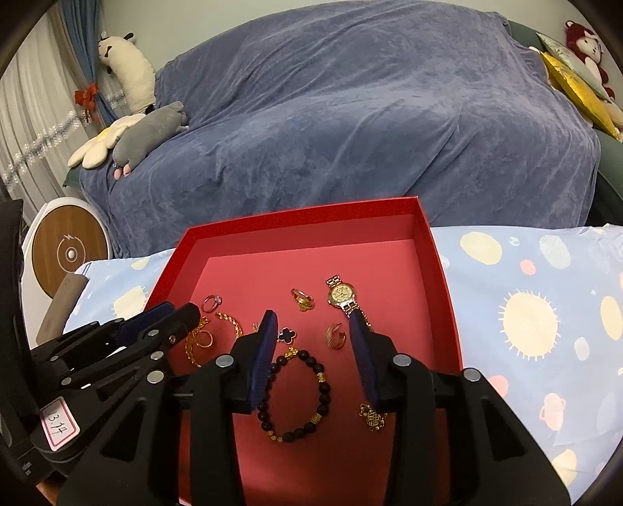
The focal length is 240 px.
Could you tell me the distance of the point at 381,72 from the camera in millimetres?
683

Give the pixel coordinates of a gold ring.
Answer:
(301,299)

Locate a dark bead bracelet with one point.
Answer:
(294, 393)

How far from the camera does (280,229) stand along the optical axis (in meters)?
0.227

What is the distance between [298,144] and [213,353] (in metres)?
0.543

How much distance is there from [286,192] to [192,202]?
34.3cm

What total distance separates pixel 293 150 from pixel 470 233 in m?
0.500

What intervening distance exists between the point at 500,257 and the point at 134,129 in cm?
128.1

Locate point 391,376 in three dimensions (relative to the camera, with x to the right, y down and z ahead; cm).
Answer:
(2.8, 4.3, 7.2)

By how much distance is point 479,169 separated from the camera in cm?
49.6

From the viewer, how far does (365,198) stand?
0.612 m

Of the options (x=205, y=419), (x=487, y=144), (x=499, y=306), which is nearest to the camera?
(x=205, y=419)

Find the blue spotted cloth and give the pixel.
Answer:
[525, 311]

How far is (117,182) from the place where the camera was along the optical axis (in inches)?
31.29

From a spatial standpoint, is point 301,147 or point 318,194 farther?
point 318,194

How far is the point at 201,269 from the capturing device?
25.8 centimetres

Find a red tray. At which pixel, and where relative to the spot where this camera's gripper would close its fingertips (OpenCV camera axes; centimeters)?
(304, 219), offset (-0.8, -6.6, 8.7)

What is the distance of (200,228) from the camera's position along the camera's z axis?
23.8 cm

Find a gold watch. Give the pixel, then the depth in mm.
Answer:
[343, 297], 187 mm

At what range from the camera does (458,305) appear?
0.163 meters

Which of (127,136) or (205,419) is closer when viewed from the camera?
(205,419)

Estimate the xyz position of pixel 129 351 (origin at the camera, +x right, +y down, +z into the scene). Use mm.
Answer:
(-90, 49, 85)
